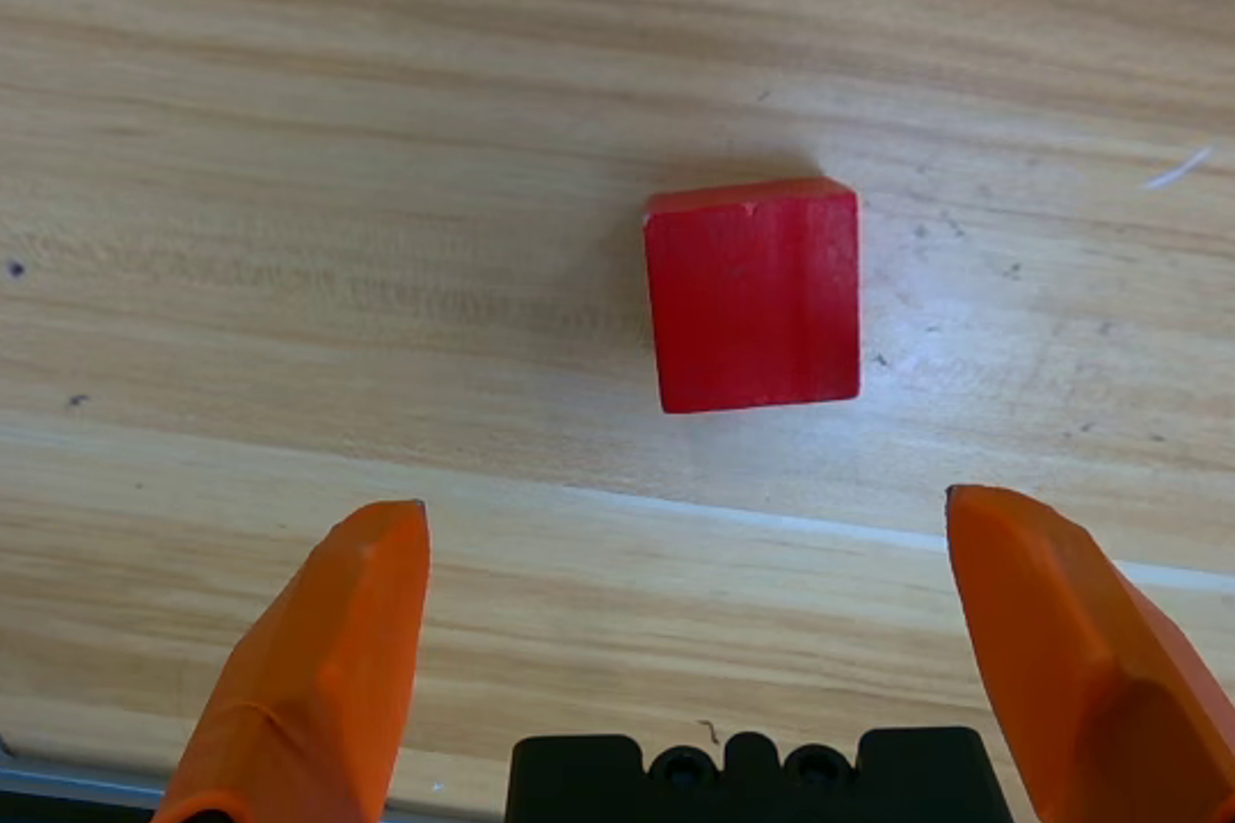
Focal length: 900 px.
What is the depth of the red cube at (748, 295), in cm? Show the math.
Real span ≈ 4.0 cm
Opposite edges: (651, 303), (858, 287)
Span in pixels = sqrt((858 - 651)^2 + (303 - 287)^2) = 208 px
Depth = focal length * real span / span in pixels = 900 * 4.0 / 208 = 17.3 cm
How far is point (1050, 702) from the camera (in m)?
0.11
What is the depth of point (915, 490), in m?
0.23
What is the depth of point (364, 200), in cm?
20.8
